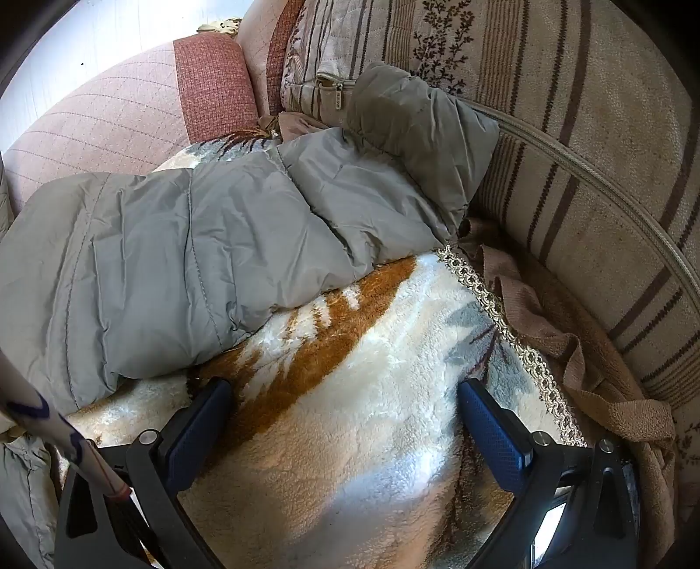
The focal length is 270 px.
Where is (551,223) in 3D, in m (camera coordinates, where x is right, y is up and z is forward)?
(0.116, 0.044, 0.114)

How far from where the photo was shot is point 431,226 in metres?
0.143

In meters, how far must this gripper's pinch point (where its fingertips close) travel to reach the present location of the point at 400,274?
0.057

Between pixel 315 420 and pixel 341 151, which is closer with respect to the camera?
pixel 315 420

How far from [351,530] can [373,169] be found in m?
0.177

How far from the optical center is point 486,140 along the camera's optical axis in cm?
11.8

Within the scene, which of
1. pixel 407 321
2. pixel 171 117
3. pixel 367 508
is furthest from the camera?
pixel 171 117

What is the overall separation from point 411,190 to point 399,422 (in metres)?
0.121

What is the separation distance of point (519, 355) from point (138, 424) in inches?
7.17

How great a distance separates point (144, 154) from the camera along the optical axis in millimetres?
242

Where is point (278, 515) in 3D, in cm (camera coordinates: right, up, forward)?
(-2.4, -7.6, 7.2)

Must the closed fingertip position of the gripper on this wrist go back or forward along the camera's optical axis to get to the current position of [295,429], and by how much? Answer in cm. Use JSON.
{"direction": "back", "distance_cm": 3.7}

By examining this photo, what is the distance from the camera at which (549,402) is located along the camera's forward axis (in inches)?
3.68

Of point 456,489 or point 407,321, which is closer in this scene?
point 456,489

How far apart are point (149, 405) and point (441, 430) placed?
0.126 m

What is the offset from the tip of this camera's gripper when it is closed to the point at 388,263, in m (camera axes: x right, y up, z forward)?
(0.021, 0.056, 0.008)

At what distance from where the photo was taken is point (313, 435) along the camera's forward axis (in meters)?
0.091

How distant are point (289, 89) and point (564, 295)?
370mm

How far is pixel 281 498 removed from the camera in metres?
0.076

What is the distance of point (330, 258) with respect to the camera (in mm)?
122

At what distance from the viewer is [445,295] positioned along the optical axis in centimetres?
12.7

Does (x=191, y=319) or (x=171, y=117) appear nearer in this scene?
(x=191, y=319)

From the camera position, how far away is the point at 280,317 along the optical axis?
0.118m

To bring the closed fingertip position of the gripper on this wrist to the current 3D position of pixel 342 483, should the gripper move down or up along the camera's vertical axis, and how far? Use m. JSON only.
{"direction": "down", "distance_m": 0.028}

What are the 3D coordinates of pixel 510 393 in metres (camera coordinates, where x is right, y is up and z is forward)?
(0.073, -0.040, 0.098)

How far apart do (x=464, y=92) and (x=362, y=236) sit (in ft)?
0.427

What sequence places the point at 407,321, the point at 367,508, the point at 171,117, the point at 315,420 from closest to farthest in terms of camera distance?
the point at 367,508 → the point at 315,420 → the point at 407,321 → the point at 171,117
